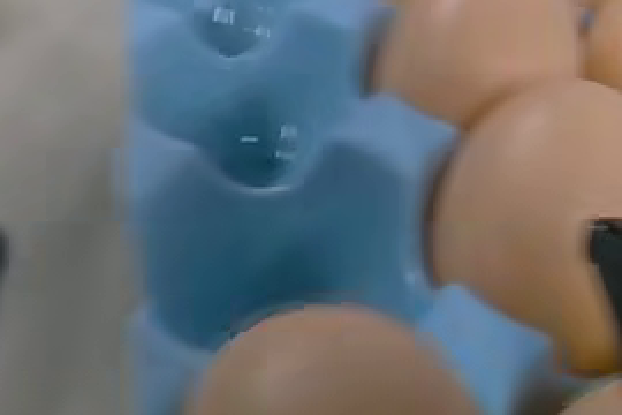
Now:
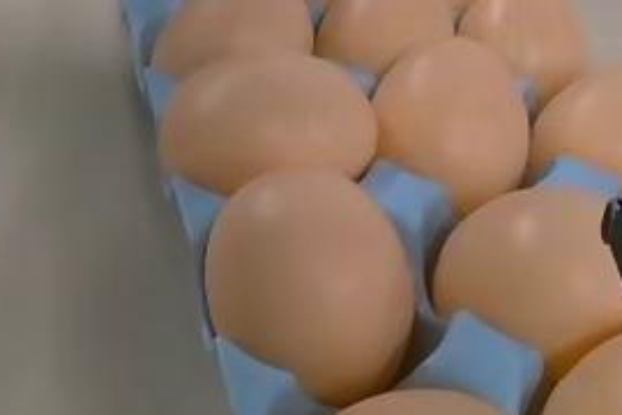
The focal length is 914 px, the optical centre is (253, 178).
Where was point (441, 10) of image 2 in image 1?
[562, 16]
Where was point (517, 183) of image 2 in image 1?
out of view
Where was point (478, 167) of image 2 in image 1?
hidden
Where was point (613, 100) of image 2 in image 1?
out of view
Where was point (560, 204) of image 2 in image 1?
out of view
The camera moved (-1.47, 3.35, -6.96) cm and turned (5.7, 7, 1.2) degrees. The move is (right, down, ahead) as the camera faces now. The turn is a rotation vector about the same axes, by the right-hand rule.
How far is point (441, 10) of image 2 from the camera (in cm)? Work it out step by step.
In image 1: (562, 16)
Lens distortion: small
Without the rotation = (562, 16) rotated by (-5.7, -7, -1.2) degrees = (437, 107)
Shift in y = 107 - 10 = 97 px
Pixels from centre = 107 - 178 = -71 px
Depth = (focal length * move down - pixels from centre * move ahead) / shift = (914 * 3.35 - (-71) * (-6.96)) / 97 = (3061.9 - 494.16) / 97 = 2567.74 / 97 = 26.5 cm
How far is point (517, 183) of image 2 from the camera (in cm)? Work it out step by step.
In image 1: out of view, so can't triangulate
Depth by eye ≈ 22.0 cm
